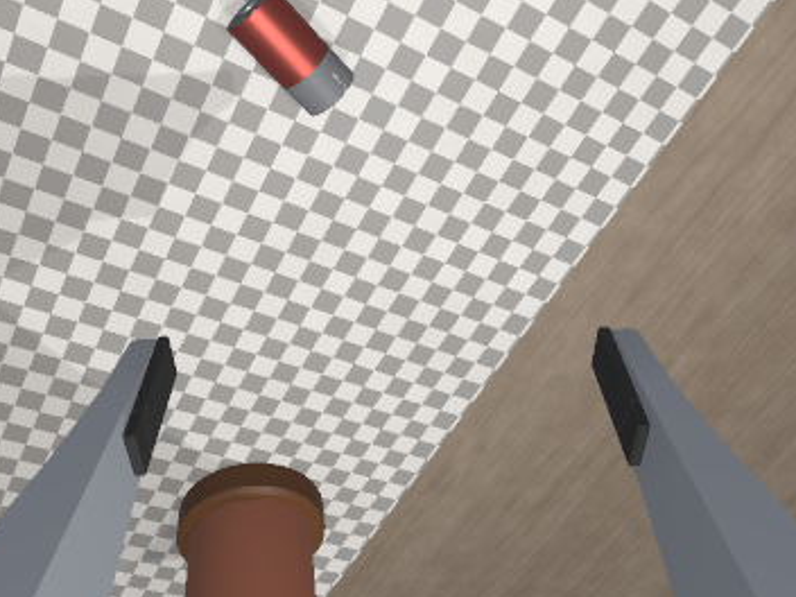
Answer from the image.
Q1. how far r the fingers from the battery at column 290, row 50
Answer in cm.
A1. Approximately 18.4 centimetres.

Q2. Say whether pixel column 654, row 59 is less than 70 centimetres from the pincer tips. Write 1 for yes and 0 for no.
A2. 1

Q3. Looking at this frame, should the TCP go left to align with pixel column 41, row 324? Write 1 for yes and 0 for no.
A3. 1

